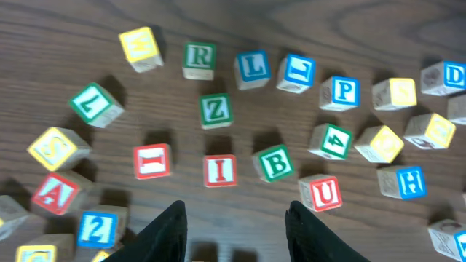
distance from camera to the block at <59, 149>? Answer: 8 in
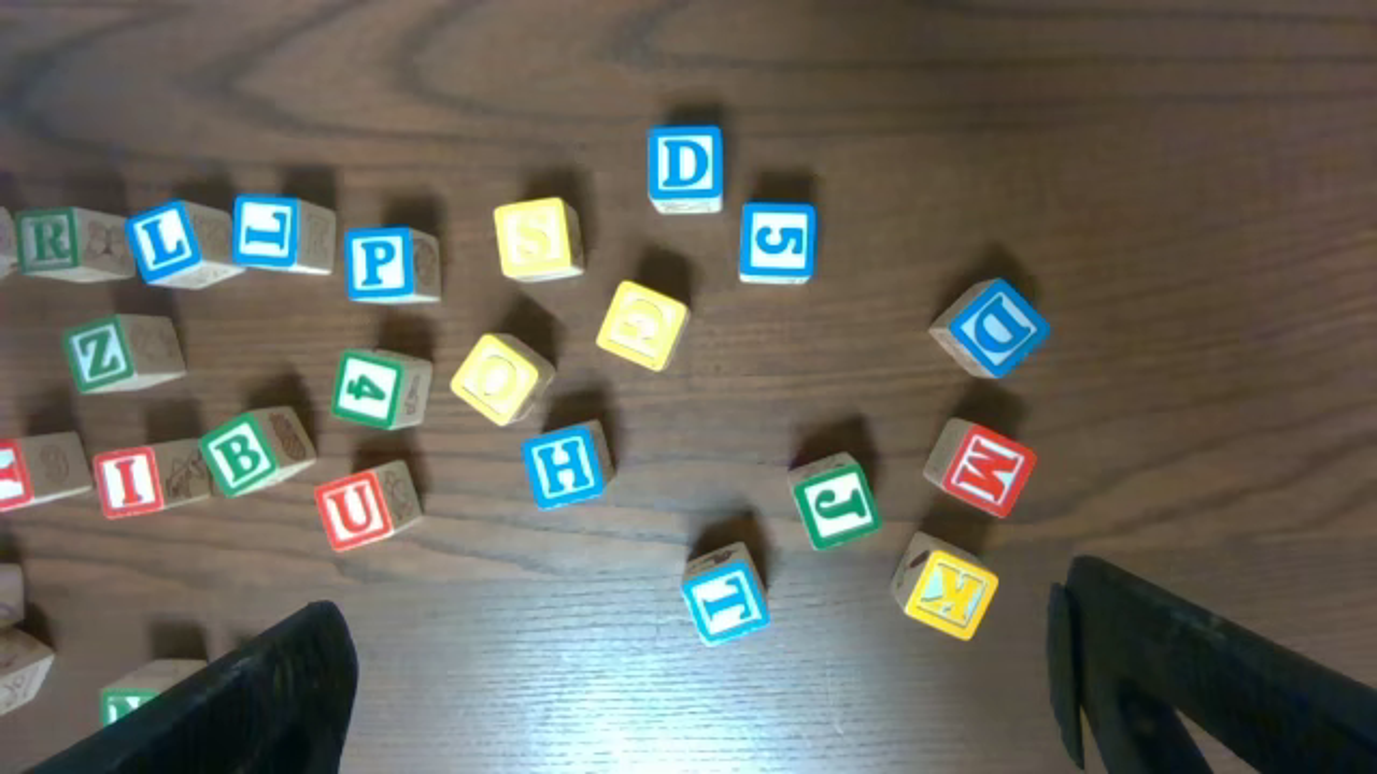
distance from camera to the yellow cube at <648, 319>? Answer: 12 in
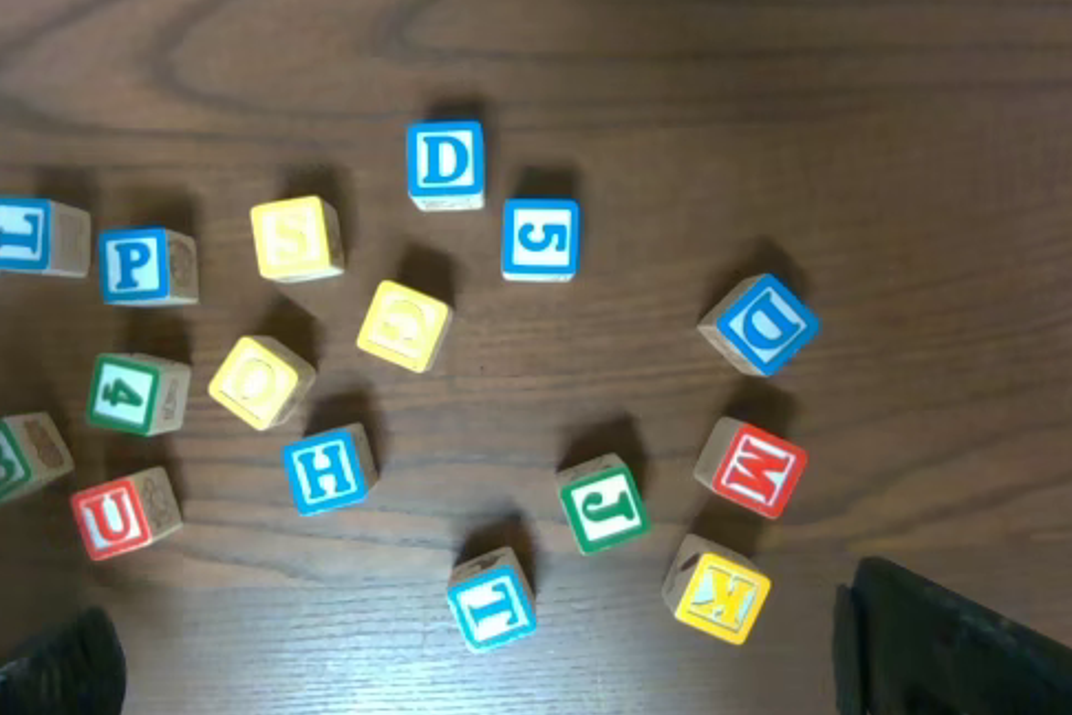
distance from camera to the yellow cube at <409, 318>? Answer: 12 in
